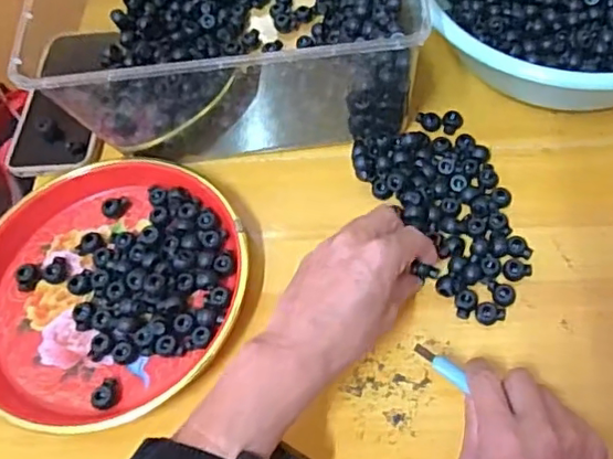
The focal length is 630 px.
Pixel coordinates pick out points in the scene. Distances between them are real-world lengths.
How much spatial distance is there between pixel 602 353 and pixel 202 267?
31.6cm

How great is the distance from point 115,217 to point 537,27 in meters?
0.404

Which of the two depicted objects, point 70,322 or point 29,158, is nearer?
point 70,322

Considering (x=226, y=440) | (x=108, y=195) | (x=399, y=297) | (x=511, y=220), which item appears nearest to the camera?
(x=226, y=440)

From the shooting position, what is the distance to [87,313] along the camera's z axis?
522mm

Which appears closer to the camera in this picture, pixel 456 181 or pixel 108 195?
pixel 456 181

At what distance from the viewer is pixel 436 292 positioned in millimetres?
486

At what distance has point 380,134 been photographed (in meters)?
0.535

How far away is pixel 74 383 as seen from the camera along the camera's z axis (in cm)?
50.9

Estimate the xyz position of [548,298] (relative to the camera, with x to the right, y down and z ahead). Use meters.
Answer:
(0.188, 0.054, 0.470)

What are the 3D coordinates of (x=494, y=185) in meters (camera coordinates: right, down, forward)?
(0.159, -0.037, 0.515)

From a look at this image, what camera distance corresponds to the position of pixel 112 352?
0.506m

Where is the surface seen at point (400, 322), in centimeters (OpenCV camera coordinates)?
(7.4, 7.2, 48.4)

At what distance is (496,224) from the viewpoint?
49.3 cm

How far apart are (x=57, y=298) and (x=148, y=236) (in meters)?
0.086

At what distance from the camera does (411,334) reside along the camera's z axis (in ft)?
1.572

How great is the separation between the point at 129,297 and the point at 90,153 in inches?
5.95

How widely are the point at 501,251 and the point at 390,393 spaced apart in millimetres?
140

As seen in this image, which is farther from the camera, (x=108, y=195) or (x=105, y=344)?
(x=108, y=195)

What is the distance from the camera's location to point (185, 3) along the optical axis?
2.041ft

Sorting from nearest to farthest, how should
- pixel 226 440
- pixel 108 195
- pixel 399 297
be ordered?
pixel 226 440, pixel 399 297, pixel 108 195

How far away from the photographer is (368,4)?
0.574m

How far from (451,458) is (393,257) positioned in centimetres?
14.6
